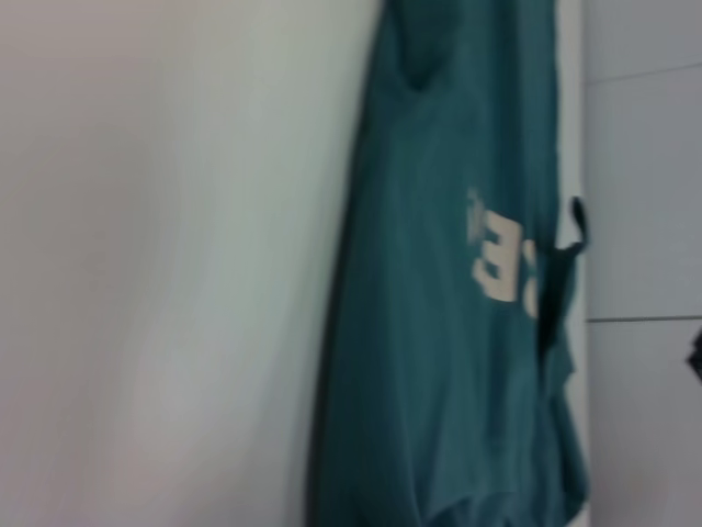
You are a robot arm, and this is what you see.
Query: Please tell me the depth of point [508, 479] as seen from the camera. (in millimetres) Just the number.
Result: 384
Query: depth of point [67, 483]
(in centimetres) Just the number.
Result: 11.6
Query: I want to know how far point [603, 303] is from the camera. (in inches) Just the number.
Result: 37.6
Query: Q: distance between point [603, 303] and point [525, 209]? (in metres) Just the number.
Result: 0.587
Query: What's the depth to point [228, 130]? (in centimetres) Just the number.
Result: 16.4
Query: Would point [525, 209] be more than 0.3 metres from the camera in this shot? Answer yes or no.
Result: yes
